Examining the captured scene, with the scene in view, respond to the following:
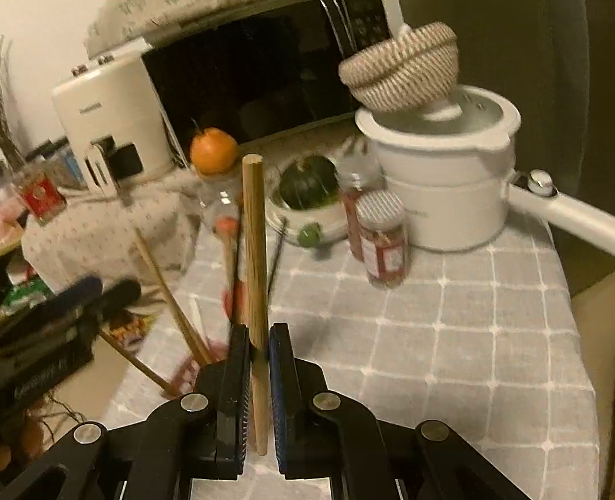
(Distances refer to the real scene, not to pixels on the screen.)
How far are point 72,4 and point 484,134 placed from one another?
100.5 centimetres

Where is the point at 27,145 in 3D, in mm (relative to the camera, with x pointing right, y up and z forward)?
(-868, 335, 794)

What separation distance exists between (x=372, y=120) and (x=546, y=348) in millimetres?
368

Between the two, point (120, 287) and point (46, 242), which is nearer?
point (120, 287)

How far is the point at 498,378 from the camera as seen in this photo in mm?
325

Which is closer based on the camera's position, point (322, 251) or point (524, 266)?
point (524, 266)

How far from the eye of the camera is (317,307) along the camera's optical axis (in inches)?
18.23

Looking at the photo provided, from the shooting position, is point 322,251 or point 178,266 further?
point 178,266

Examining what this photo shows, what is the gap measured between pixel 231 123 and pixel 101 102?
0.28 metres

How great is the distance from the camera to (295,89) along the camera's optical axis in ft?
1.92

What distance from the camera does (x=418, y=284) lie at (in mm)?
453

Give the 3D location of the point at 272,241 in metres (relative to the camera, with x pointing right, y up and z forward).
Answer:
(-0.059, 0.014, 0.589)

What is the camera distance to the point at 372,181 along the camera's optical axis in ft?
1.40

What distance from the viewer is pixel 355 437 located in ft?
0.23

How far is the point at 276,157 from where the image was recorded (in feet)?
2.23

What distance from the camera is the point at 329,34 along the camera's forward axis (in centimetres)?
53.1

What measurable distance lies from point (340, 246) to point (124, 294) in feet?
1.27
